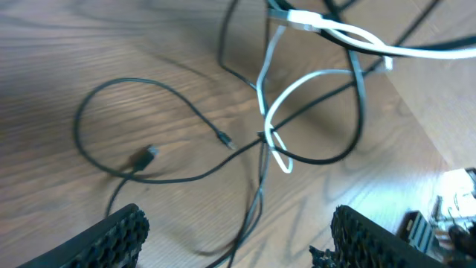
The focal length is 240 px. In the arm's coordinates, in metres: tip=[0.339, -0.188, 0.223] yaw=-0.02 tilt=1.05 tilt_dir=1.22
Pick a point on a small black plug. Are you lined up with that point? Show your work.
Small black plug: pixel (225, 140)
Going straight down, the gripper lands at: (139, 248)
Error right in the image ~ 0.097 m
Error up in the image ~ 0.158 m
Image right, in the arm's axes = (cos(yaw), sin(yaw)) = (cos(-0.02), sin(-0.02)) = (1.000, -0.020)
Image up, in the arm's axes = (-sin(yaw), cos(yaw)) = (0.020, 1.000)
Move = error right * image right + error up * image up = 0.097 * (1.000, -0.020) + 0.158 * (0.020, 1.000) = (0.100, 0.156) m
Goal = tip + move = (0.339, -0.188) + (0.100, 0.156) = (0.439, -0.032) m
Distance to move = sqrt(0.100**2 + 0.156**2) = 0.185 m
Lined up (within 0.02 m)? 0.185 >= 0.02, so no
